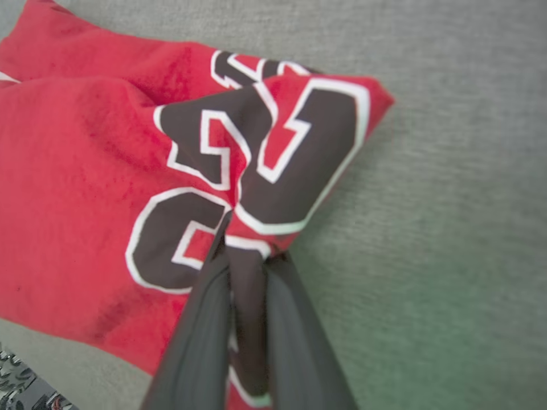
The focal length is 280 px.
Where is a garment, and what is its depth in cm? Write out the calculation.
Pixel: (52, 171)
Opposite edges: (61, 337), (178, 42)
Apparent span = sqrt((178 - 61)^2 + (337 - 42)^2) = 317 px
True span ≈ 14.2 cm
Distance from the camera = focal length * true span / apparent span = 280 * 14.2 / 317 = 12.5 cm
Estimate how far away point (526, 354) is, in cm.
7.8
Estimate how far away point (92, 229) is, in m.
0.11
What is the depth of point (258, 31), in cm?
11.9
